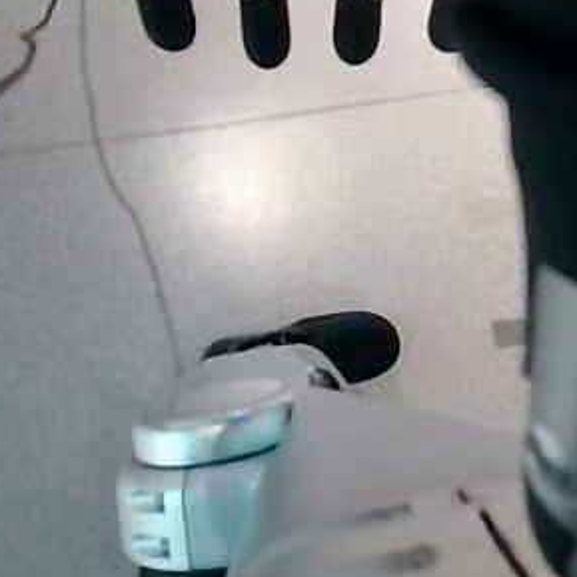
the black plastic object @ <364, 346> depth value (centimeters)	60
